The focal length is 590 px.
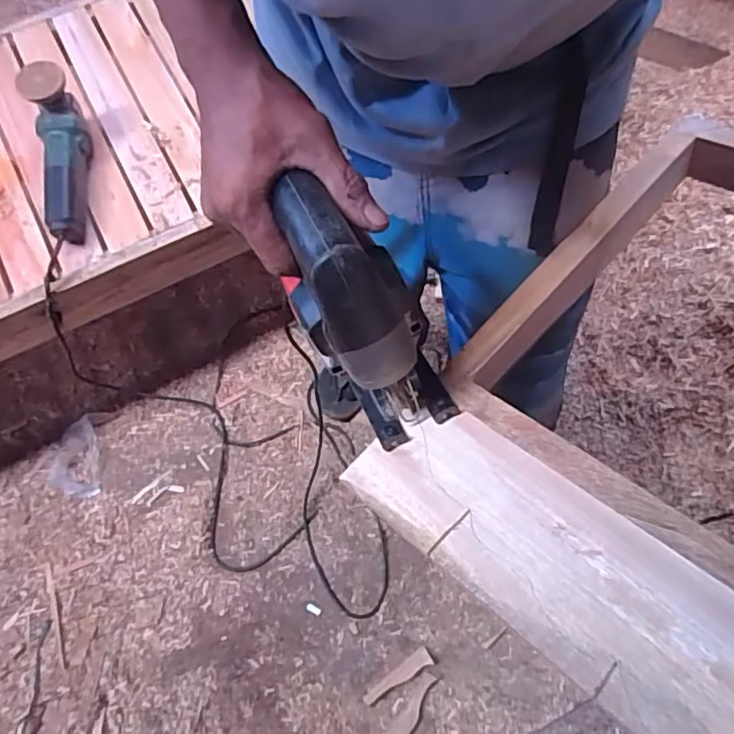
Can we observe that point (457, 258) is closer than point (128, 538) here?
Yes

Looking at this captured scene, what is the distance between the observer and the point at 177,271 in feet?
3.397

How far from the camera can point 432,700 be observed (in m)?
0.951

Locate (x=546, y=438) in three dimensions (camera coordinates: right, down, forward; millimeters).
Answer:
(132, 53, 416)

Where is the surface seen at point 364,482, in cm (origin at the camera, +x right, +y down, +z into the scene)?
(0.0, 8.9, 44.1)

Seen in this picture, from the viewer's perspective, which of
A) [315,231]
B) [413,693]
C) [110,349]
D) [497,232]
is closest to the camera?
[315,231]

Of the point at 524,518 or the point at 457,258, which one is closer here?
the point at 524,518

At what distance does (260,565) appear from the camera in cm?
109.4

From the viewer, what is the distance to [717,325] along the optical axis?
99.8cm

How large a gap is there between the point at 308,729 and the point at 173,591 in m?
0.343

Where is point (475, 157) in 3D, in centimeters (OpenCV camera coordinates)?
(10.0, -18.7, 52.9)

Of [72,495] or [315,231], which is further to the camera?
[72,495]

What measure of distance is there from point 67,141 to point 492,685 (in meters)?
1.138

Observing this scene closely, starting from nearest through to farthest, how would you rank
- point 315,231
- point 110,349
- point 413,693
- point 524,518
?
point 315,231
point 524,518
point 413,693
point 110,349

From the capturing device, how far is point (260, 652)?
1025 millimetres

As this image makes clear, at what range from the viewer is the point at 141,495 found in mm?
1184

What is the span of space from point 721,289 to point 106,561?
1.221 metres

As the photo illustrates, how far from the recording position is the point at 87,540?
1146 millimetres

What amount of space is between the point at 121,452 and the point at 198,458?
163 mm

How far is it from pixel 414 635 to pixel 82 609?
1.997 feet

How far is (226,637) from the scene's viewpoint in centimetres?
104.2

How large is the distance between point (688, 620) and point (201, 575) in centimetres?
94.0

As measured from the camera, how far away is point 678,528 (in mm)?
357
